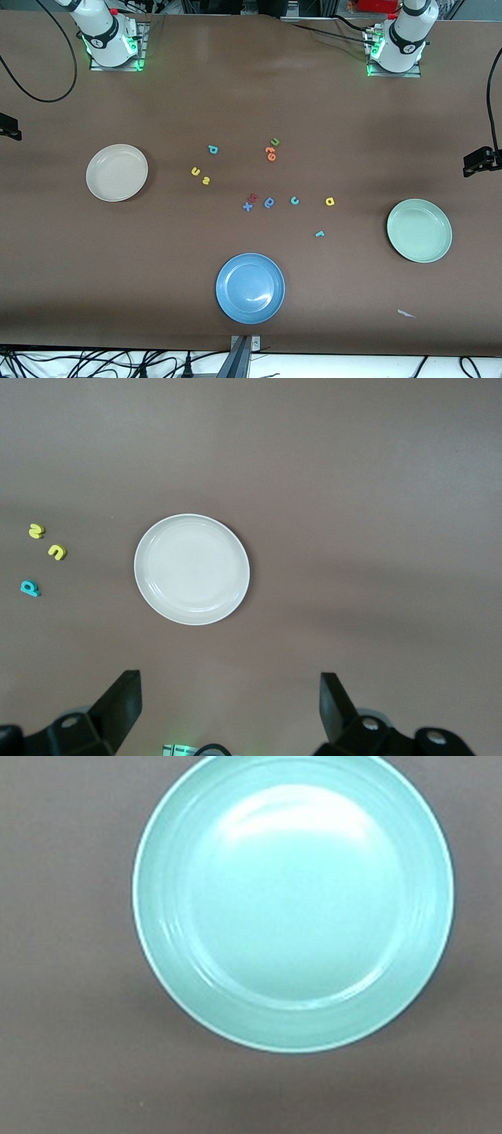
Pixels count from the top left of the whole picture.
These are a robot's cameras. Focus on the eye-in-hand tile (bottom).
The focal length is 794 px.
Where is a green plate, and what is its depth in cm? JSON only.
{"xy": [294, 889], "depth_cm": 50.6}
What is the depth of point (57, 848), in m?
0.509
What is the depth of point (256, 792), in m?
0.496
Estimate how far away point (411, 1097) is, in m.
0.529
